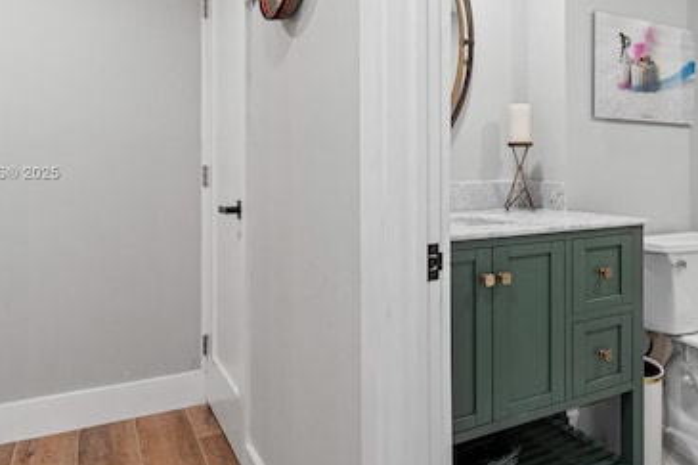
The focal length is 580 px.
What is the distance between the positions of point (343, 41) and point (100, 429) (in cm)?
225

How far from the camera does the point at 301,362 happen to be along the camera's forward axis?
1623mm

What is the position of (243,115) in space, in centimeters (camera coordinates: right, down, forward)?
(-37, -43, 212)

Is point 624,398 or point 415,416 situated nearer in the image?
point 415,416

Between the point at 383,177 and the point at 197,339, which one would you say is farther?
the point at 197,339

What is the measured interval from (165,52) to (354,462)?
2.20 meters

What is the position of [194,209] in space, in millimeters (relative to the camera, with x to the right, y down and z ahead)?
(-733, -125, 2937)

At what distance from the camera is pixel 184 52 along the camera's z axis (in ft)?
9.30

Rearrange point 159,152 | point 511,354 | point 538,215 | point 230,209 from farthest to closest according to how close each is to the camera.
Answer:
1. point 159,152
2. point 230,209
3. point 538,215
4. point 511,354

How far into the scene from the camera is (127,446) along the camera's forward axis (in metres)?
2.60

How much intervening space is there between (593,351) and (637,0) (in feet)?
5.14

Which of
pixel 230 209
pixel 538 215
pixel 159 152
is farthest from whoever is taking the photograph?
pixel 159 152

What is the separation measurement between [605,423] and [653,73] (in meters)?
1.48

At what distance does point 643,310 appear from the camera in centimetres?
200

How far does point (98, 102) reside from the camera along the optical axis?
272 cm

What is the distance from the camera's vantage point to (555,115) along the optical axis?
87.6 inches

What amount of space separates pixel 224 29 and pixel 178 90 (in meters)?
0.44

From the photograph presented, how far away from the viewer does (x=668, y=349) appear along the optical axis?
2.39m

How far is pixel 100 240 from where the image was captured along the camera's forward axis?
2.79m

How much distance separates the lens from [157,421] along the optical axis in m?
2.84

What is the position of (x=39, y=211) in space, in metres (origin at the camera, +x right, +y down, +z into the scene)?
(-1.31, -0.11, 2.69)

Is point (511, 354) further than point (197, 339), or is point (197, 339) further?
point (197, 339)

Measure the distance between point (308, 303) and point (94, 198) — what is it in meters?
1.62
